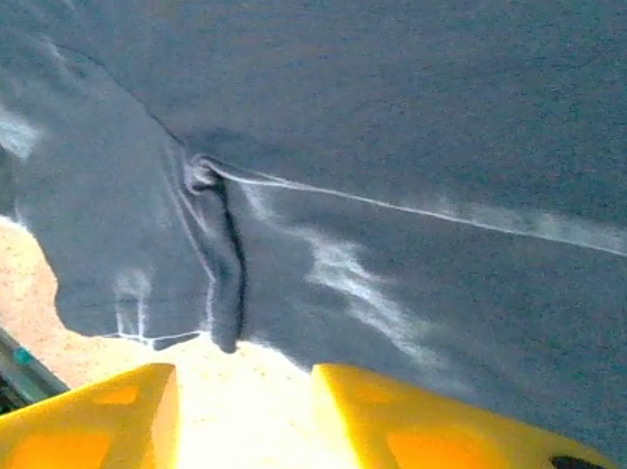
The gap from the gripper tips to the shirt near (435, 19) is around 13.1 cm.
